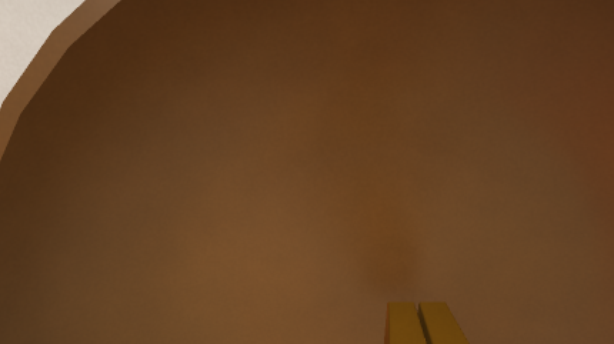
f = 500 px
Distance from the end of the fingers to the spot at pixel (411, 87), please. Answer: 56 mm
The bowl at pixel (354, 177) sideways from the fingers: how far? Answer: left by 15 mm
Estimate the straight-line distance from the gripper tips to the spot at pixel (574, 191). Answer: 49 mm
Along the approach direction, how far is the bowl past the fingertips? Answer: 15 mm
